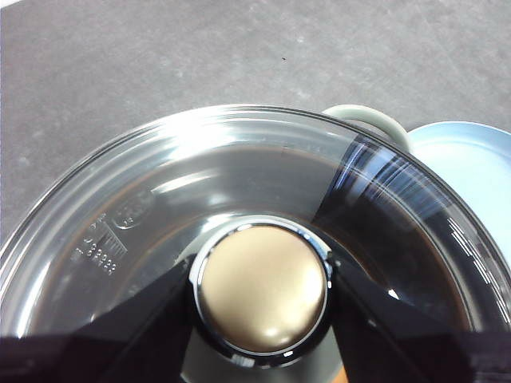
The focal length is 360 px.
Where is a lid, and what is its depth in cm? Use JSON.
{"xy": [140, 205], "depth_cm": 20.4}
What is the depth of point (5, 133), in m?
0.375
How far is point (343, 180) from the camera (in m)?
0.211
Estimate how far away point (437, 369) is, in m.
0.066
